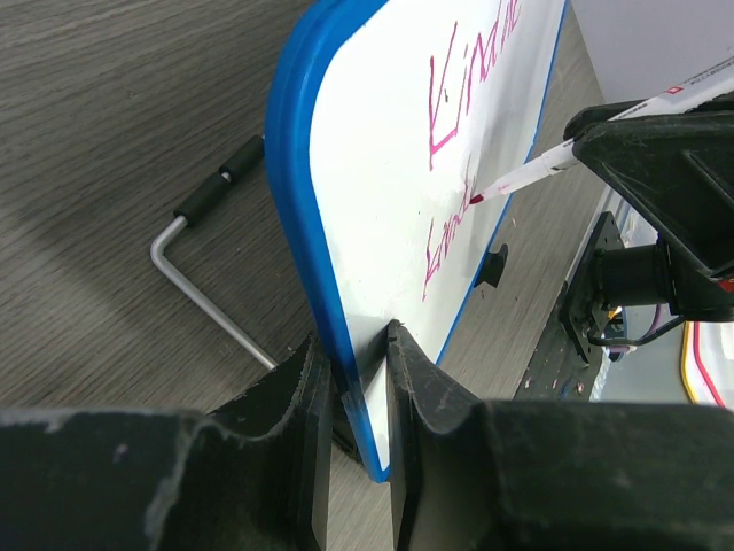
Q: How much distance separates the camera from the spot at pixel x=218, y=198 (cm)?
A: That's 19.6 centimetres.
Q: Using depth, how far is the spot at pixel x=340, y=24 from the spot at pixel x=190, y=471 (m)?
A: I'd say 0.067 metres.
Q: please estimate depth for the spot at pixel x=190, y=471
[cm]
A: 3.6 centimetres or so.
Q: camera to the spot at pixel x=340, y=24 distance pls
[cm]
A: The depth is 7.1 centimetres.
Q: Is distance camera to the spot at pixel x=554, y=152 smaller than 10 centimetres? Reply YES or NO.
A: NO.
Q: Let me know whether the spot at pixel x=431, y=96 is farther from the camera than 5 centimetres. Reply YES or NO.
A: YES.
